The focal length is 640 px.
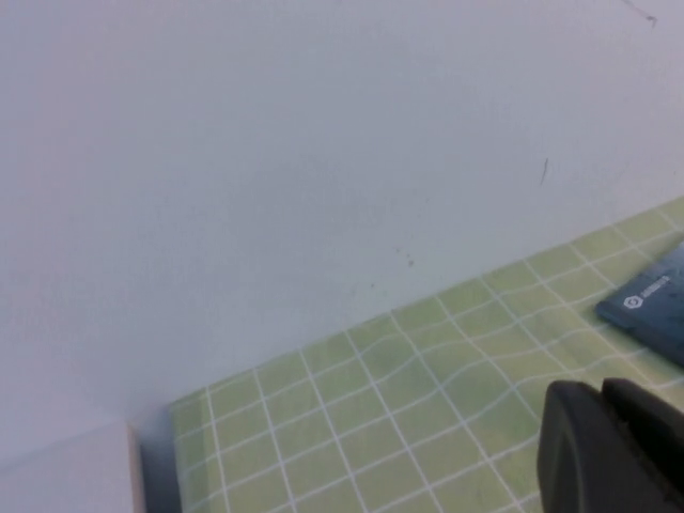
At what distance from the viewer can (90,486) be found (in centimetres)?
57.6

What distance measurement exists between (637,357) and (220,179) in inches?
14.49

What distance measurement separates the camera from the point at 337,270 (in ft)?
1.973

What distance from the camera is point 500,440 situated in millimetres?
493

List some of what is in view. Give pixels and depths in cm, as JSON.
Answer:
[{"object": "checked cloth", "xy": [353, 418], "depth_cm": 55.6}, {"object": "book", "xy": [654, 305], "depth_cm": 56.8}, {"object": "wall", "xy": [268, 160], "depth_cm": 51.5}]

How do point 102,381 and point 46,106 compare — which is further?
point 102,381

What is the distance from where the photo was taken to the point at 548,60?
0.542 m

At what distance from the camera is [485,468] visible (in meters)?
0.479

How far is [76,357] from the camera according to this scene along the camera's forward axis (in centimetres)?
56.3

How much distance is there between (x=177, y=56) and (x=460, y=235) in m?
0.311

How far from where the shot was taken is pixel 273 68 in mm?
470

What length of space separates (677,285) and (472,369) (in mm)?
201

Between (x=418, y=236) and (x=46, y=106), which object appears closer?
(x=46, y=106)

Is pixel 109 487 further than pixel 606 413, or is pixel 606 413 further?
pixel 109 487

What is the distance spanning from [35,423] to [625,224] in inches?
23.86

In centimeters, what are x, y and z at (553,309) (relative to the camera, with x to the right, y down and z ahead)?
(19.9, 4.1, 59.9)

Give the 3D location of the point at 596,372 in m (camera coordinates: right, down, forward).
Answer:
(0.210, 0.087, 0.528)

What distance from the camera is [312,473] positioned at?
1.705 ft
